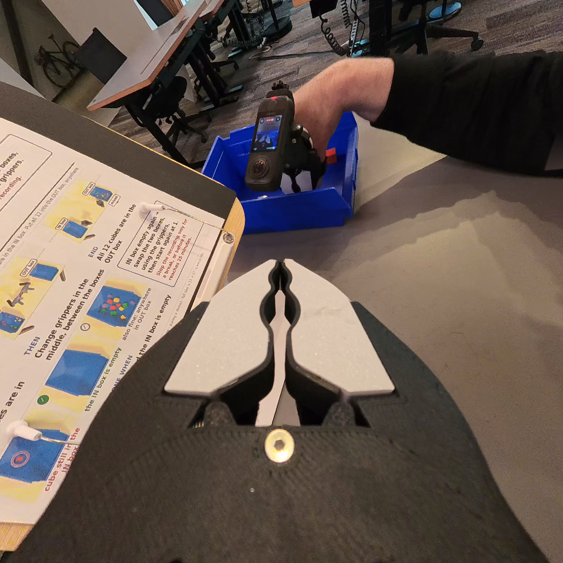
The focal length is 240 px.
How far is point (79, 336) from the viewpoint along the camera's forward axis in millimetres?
197

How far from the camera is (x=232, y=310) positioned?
9.0cm

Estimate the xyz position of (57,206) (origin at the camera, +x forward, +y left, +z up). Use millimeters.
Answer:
(214, 203, 68)

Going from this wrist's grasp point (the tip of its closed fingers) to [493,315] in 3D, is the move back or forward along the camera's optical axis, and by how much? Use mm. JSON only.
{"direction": "forward", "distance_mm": 139}

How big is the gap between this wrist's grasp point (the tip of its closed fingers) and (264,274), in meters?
0.034

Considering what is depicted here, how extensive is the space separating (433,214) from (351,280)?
0.162 meters

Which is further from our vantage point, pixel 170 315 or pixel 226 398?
pixel 170 315

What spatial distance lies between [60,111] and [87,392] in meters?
0.272

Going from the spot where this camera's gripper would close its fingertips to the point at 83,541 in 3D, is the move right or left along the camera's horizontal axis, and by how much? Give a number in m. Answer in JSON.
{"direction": "left", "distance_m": 0.031}

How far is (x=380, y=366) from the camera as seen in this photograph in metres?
0.069

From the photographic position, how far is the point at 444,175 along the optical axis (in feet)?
1.268

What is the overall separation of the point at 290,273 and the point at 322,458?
0.076 m

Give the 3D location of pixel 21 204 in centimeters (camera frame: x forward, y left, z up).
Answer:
(20.4, 22.5, 6.6)

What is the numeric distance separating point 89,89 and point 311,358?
6.923m

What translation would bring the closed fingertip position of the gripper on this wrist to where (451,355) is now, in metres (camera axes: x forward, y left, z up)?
(0.138, -0.202, -0.099)

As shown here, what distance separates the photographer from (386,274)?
1.153 feet

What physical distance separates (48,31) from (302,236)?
7.958 m

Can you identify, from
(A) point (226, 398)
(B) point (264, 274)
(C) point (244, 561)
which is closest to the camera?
(C) point (244, 561)

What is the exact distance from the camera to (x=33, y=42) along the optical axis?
15.075 ft

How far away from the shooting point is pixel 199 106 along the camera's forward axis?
301.8cm

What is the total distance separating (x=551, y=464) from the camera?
8.56 inches

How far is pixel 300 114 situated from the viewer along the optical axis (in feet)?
1.051

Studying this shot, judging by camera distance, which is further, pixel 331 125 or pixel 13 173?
pixel 331 125

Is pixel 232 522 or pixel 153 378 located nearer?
pixel 232 522

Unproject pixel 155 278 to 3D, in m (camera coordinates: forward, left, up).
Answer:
(0.232, 0.123, 0.003)

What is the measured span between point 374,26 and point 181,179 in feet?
5.313

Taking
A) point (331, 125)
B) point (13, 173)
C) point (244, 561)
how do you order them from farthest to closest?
point (331, 125) > point (13, 173) > point (244, 561)
